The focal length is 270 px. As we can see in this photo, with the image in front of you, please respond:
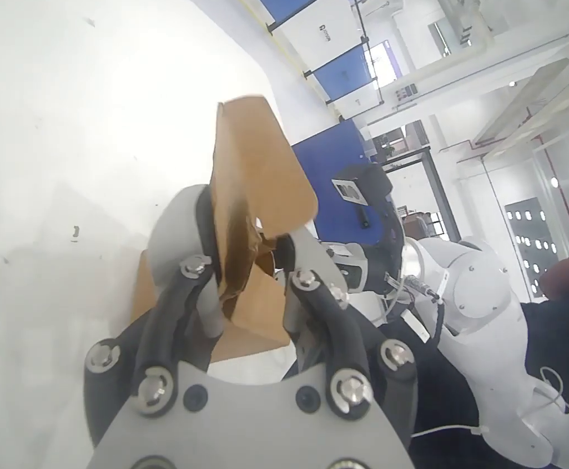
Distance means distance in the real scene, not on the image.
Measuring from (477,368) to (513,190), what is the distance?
750.7 cm

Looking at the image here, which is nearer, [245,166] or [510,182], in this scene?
[245,166]

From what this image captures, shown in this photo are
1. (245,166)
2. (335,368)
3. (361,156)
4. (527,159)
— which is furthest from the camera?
(527,159)

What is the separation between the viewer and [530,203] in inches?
231.06

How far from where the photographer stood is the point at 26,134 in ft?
0.48

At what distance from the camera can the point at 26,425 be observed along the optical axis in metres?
0.12

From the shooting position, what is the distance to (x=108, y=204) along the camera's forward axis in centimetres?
18.9

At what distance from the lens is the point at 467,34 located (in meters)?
4.89

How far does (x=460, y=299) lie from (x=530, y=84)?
7.25m

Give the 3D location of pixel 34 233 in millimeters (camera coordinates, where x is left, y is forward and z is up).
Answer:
(152, 140, 0)

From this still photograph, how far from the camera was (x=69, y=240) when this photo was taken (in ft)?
0.52

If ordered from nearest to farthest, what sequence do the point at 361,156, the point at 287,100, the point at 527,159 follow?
the point at 361,156 < the point at 287,100 < the point at 527,159

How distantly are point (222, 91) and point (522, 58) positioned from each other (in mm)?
6396

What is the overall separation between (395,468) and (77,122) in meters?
0.26

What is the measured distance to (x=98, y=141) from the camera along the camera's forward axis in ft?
0.63

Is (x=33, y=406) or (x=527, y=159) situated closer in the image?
(x=33, y=406)

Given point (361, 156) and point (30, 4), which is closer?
point (30, 4)

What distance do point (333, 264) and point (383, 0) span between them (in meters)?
6.83

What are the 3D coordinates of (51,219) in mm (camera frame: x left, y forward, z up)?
(150, 151, 9)

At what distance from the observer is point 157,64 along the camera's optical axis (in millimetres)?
282

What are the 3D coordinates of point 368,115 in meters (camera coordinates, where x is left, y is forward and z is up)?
(-1.861, 5.885, 2.642)

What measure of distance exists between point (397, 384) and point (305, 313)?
0.102ft

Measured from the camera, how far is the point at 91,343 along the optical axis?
0.516 feet
